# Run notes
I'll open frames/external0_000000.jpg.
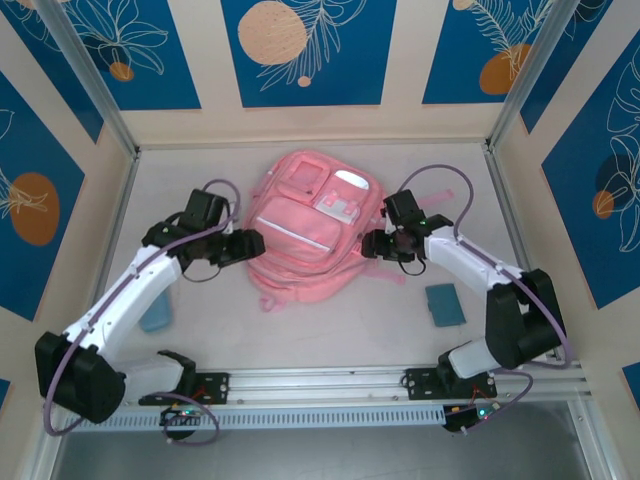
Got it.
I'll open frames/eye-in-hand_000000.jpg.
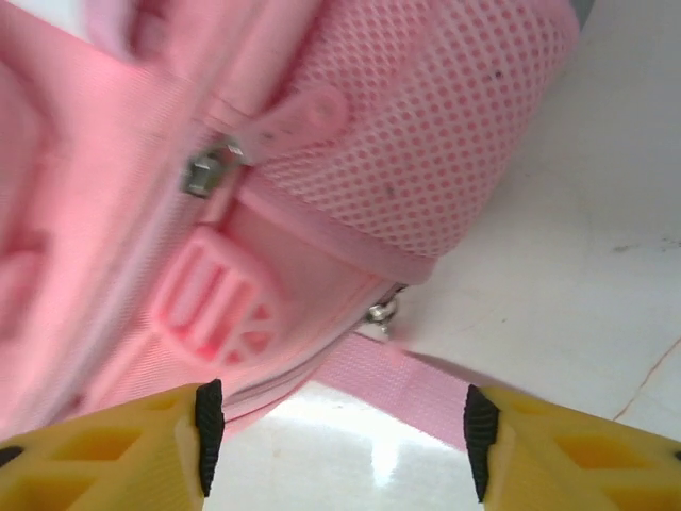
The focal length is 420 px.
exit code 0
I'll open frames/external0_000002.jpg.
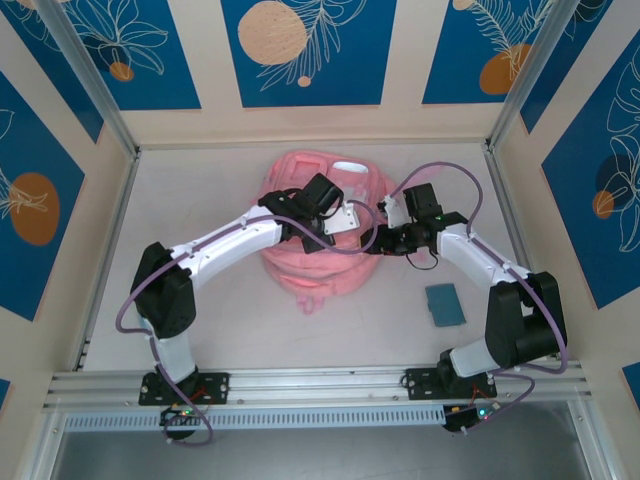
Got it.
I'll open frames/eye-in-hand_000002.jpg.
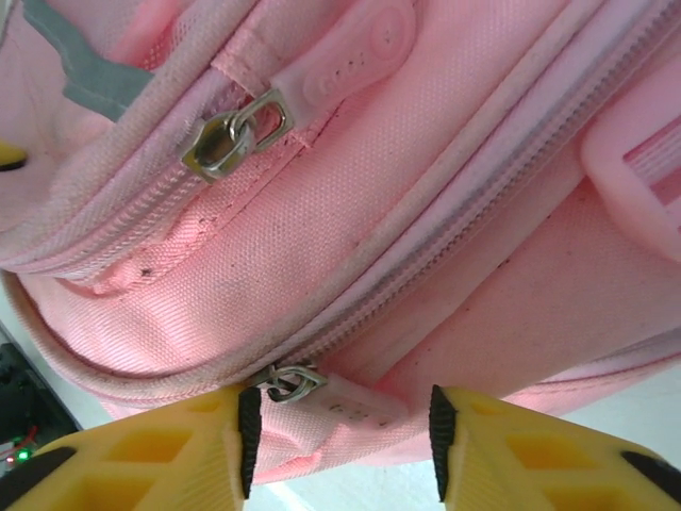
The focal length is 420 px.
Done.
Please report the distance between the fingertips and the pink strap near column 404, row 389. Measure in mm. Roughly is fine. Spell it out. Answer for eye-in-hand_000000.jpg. eighty-one millimetres
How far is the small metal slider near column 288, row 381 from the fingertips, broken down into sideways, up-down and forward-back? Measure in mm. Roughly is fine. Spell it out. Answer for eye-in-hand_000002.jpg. left by twelve millimetres, up by seven millimetres, forward by zero millimetres
